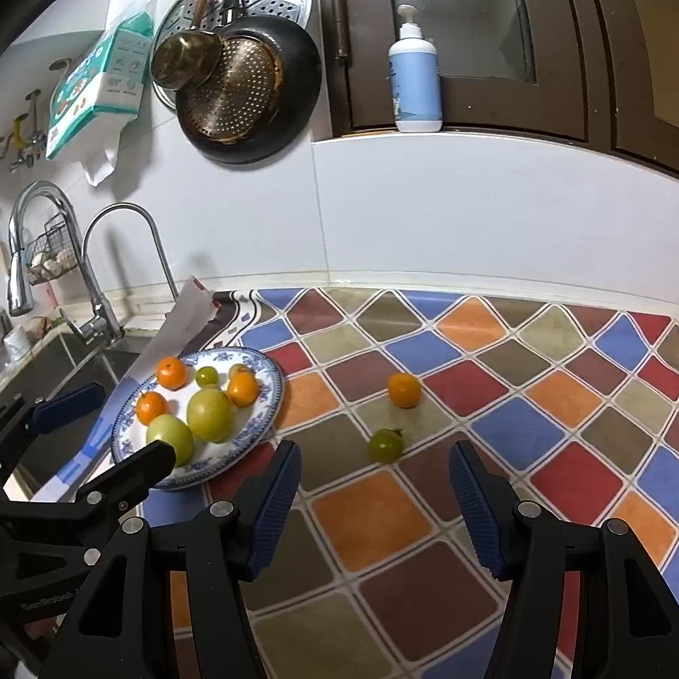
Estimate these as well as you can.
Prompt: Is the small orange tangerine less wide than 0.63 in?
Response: no

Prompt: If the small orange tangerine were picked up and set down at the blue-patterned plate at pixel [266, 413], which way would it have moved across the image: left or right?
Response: left

